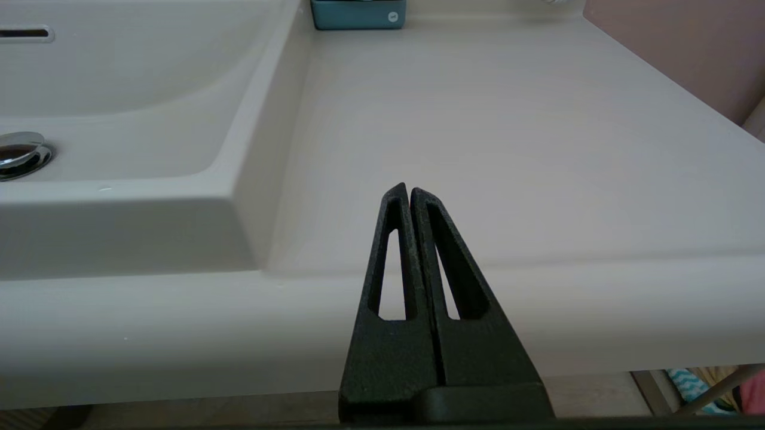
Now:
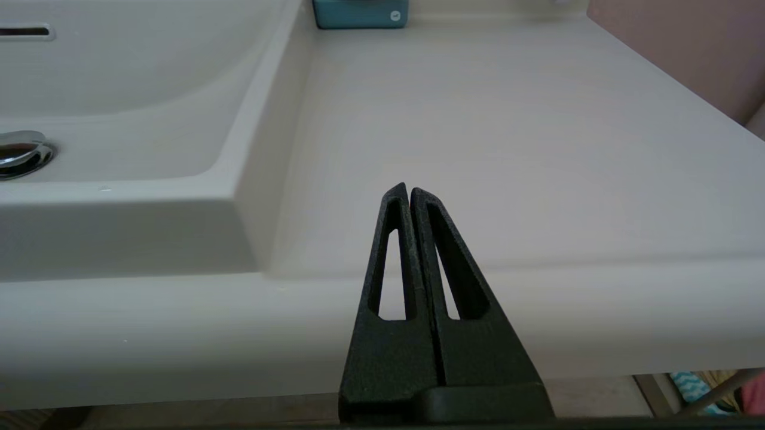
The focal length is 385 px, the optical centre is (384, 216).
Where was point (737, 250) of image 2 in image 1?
[734, 248]
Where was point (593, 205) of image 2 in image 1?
[590, 204]
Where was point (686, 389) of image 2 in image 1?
[684, 388]
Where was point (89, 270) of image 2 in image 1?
[88, 270]
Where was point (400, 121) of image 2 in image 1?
[398, 121]
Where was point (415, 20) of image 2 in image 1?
[413, 20]
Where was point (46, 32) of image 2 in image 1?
[46, 34]
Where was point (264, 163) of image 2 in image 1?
[262, 162]
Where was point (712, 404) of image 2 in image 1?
[711, 402]
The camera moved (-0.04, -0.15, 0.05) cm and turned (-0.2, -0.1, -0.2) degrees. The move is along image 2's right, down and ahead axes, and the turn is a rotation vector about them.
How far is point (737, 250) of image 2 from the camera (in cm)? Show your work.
Same point in image 1: (734, 248)
Lens distortion: small
Without the rotation = (734, 248) rotated by (0.2, 0.1, 0.2) degrees = (735, 248)
Parallax in x = 735 - 737 = -2 px, too small to triangulate
Estimated depth ~ 22.4 cm
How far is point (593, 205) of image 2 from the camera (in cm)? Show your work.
Same point in image 1: (590, 204)
Lens distortion: small
Without the rotation = (590, 204) rotated by (0.2, 0.1, 0.2) degrees = (591, 203)
Parallax in x = 591 - 593 = -2 px, too small to triangulate
Estimated depth ~ 25.1 cm
